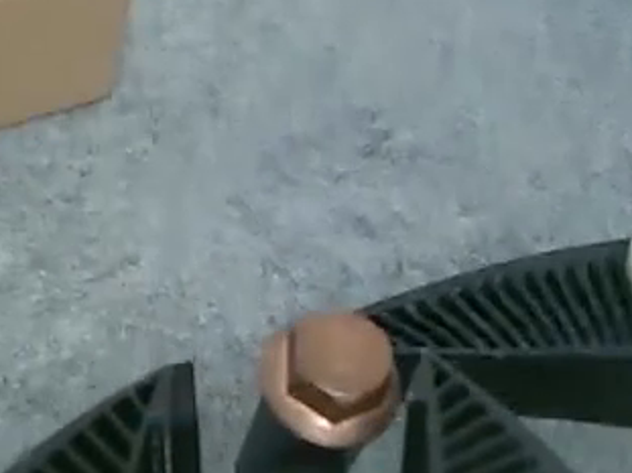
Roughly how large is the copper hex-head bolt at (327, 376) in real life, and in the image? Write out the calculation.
Actual size ≈ 2.0 cm
Endpoints: (315, 316), (343, 447)
Size in pixels = √((343 - 315)² + (447 - 316)²) = 134 px
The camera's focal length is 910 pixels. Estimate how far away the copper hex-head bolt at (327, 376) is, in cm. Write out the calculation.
Distance = focal length × actual size / size in pixels = 910 × 2.0 / 134 = 13.6 cm
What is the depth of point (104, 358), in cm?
31.8
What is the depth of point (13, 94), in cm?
36.7
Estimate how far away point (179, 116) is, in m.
0.413
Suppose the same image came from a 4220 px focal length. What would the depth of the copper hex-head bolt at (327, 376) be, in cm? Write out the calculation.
Distance = focal length × actual size / size in pixels = 4220 × 2.0 / 134 = 63.0 cm
